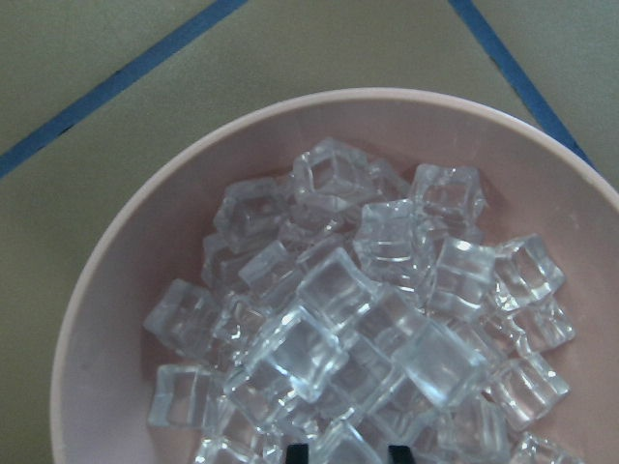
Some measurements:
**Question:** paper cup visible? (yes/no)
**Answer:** No.

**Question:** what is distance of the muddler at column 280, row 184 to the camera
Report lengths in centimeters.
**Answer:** Can't see any muddler.

**Question:** What's the distance to the surface at column 37, row 406 from the camera position? Report lengths in centimeters.
**Answer:** 23.6 cm.

**Question:** Compute the norm of the vector from the surface at column 208, row 163 to the cube at column 344, row 437. Report lengths in centimeters.
**Answer:** 11.2 cm.

